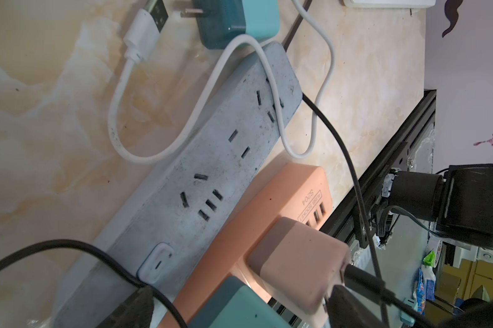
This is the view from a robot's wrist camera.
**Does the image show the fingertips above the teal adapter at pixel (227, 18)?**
No.

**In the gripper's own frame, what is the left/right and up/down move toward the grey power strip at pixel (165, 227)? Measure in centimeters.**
Shift 3.2 cm to the left and 2.8 cm up.

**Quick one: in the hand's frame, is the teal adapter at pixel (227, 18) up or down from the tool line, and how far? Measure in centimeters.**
In the tool frame, the vertical correction needed to align with the teal adapter at pixel (227, 18) is 10.9 cm up.

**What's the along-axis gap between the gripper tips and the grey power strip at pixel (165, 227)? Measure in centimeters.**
About 1.5 cm along the axis.

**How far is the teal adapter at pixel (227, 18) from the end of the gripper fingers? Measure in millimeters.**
About 129 mm straight-line.

